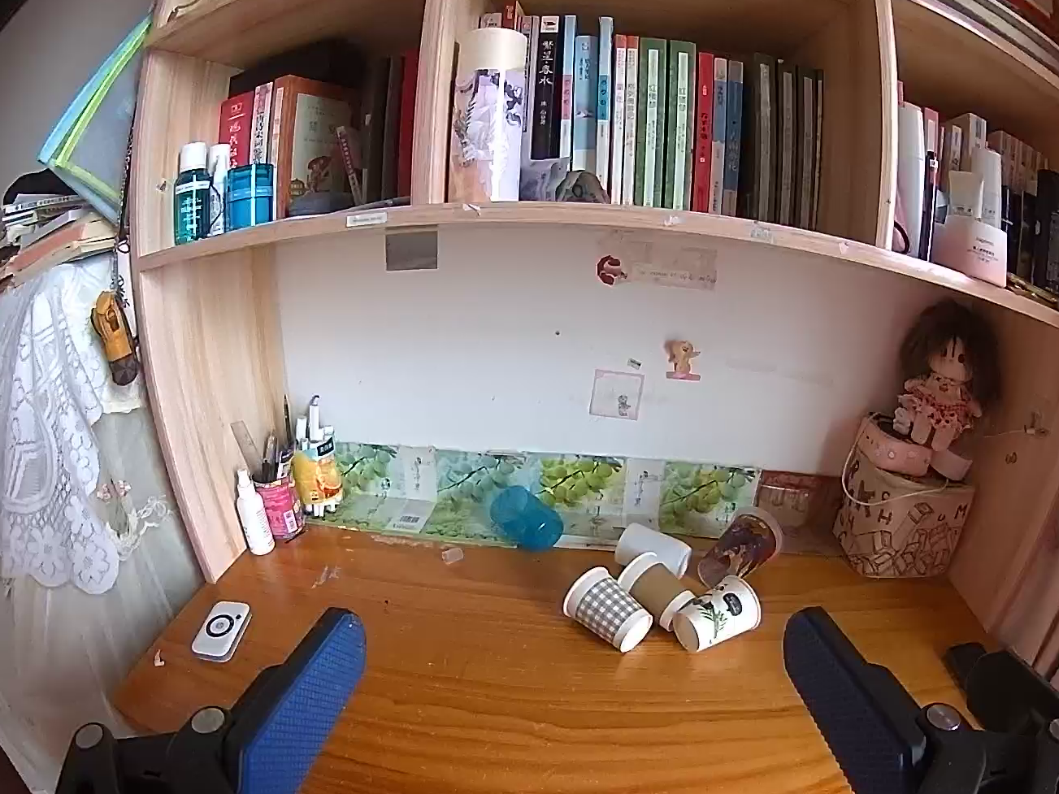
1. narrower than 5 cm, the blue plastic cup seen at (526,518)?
no
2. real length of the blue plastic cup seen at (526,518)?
11.4 cm
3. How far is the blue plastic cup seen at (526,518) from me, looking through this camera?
69.2 cm
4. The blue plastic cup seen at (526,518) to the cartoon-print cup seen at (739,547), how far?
29.2 cm
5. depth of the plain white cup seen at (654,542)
64.4 cm
